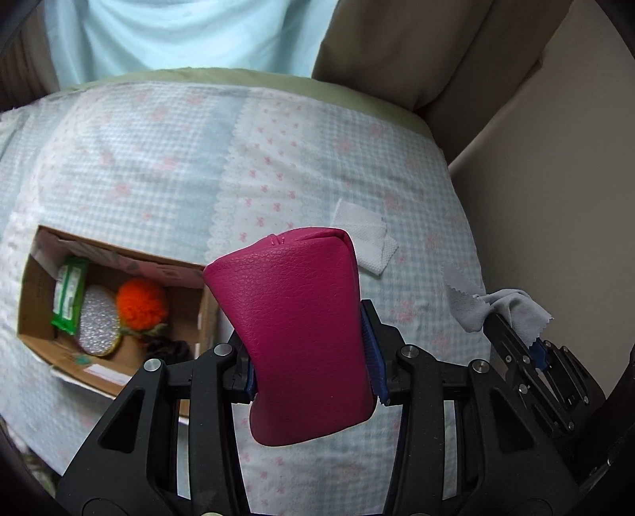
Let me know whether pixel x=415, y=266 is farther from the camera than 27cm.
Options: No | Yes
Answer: Yes
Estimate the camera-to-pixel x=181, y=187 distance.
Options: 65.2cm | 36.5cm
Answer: 36.5cm
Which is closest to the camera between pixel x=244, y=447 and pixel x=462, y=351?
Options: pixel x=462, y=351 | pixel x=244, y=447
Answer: pixel x=244, y=447
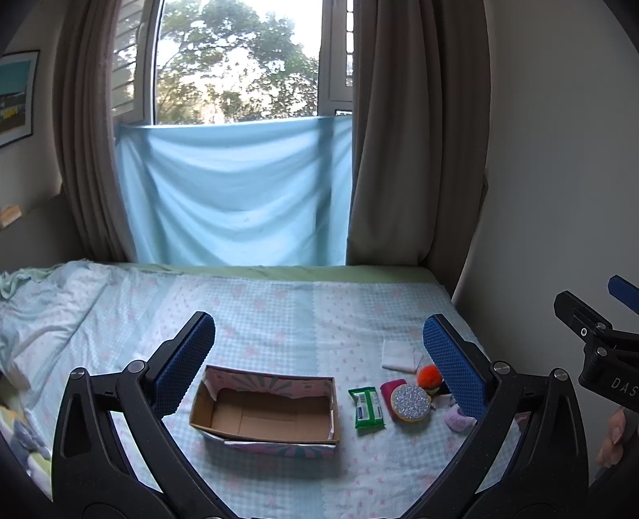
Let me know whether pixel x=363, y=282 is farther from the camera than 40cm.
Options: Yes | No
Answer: Yes
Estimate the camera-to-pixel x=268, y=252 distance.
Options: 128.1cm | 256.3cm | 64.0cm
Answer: 128.1cm
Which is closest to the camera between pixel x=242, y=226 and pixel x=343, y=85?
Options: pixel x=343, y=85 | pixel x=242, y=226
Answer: pixel x=343, y=85
